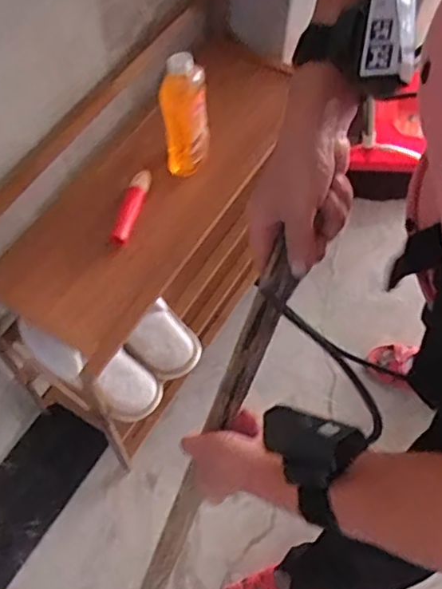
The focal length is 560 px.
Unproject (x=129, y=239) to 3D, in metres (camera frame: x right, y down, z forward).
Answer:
(-0.132, -0.079, 0.800)

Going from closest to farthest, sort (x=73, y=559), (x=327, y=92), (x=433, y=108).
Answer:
(x=433, y=108), (x=327, y=92), (x=73, y=559)

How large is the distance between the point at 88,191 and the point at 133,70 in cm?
20.1

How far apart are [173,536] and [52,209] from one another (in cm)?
50.6

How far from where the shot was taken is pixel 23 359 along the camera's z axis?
3.219 ft

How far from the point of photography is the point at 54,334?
0.730 meters

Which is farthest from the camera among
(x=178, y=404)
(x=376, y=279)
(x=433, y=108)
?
(x=376, y=279)

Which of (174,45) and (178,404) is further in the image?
(178,404)

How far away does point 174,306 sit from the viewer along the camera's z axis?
0.923 metres

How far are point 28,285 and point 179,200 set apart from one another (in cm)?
25.1

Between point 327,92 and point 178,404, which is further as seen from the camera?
point 178,404

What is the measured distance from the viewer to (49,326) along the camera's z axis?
730 mm

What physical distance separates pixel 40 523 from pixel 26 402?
233 millimetres

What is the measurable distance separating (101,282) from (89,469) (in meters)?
0.497

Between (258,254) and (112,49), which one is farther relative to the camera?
(112,49)

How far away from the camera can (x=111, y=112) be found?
85.6 cm

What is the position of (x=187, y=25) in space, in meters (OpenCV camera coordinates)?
(-0.060, -0.452, 0.968)

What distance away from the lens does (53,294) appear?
29.57 inches

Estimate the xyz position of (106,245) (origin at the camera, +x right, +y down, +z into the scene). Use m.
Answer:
(-0.167, -0.071, 0.805)

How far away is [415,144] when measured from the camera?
138.4 centimetres

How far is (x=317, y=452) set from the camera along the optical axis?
373 mm

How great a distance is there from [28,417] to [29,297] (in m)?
0.455

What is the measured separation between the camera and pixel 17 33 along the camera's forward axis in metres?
0.638
